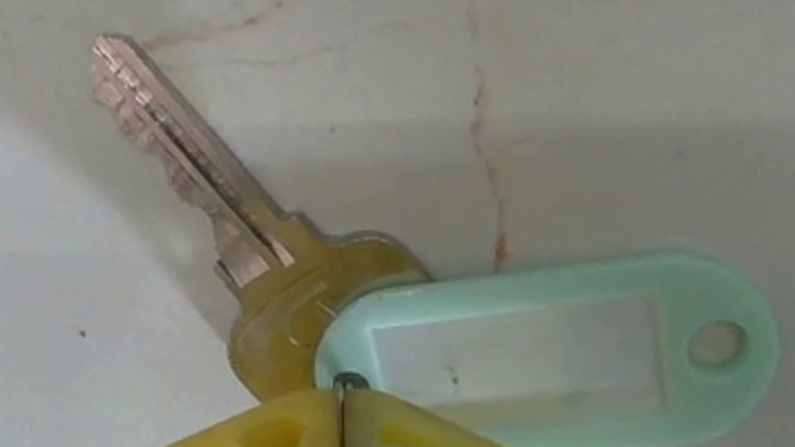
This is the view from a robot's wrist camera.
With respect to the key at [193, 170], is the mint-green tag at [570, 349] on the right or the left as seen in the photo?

right

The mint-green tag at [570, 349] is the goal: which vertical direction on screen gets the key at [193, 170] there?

down

